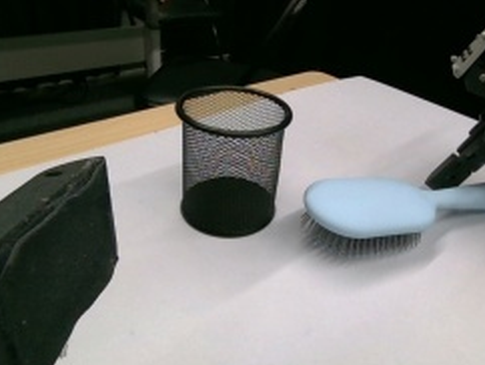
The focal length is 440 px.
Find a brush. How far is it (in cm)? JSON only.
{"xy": [369, 215], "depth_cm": 33.6}
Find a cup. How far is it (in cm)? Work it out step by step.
Pixel: (235, 119)
Endpoints: (233, 87), (233, 235)
Span in pixels = 235 - 87 = 148 px
Physical span: about 12.7 cm
Distance from the camera = focal length * physical span / span in pixels = 440 * 12.7 / 148 = 37.8 cm
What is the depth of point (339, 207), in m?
0.335
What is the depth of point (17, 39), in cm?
150.7
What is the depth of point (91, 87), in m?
2.135
